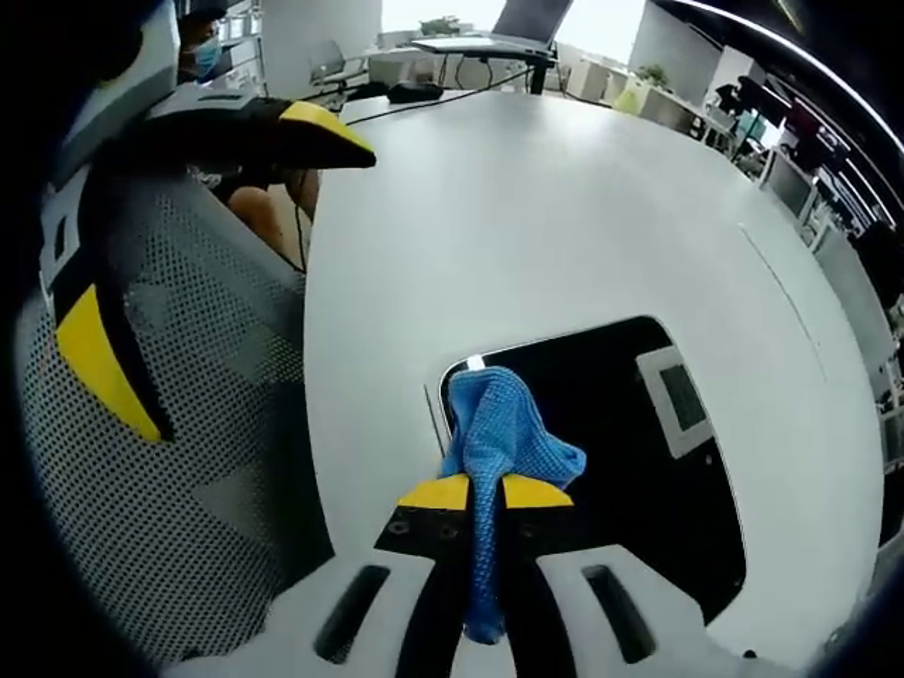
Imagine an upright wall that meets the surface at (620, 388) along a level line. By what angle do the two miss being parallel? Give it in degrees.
90 degrees
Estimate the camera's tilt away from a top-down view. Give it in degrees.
29 degrees
